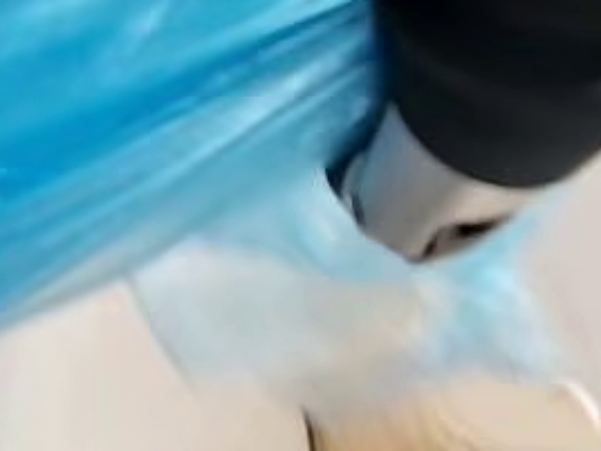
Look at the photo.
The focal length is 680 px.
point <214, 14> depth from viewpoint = 71 mm.
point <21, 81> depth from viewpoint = 67 mm.
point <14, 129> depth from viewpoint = 66 mm.
